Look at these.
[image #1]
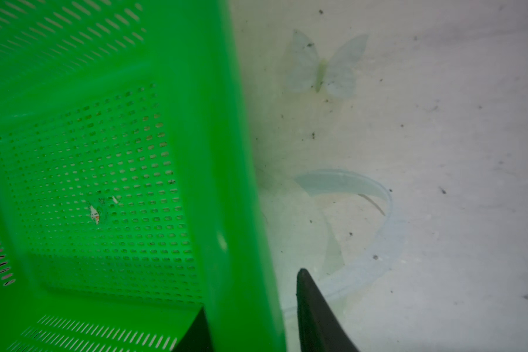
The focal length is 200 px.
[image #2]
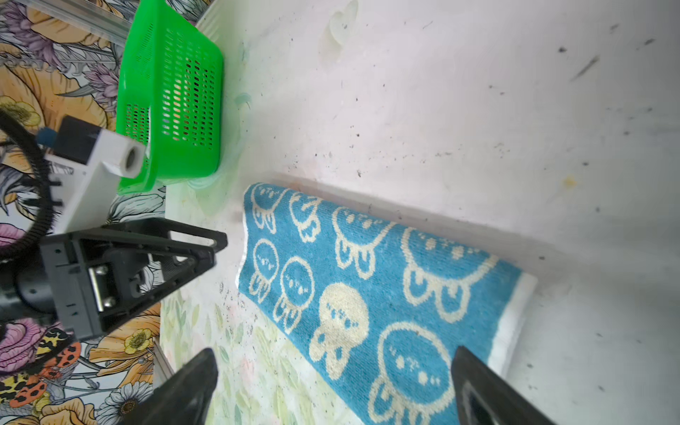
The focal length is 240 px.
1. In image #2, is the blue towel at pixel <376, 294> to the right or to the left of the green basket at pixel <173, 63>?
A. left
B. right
B
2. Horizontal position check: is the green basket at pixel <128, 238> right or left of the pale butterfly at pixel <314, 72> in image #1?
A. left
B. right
A
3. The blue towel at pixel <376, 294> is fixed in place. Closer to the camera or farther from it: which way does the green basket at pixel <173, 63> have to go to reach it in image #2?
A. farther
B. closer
B
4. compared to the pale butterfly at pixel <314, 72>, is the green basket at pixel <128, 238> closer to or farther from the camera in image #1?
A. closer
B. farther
B
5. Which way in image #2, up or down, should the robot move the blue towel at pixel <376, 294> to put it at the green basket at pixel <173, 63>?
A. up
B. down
A
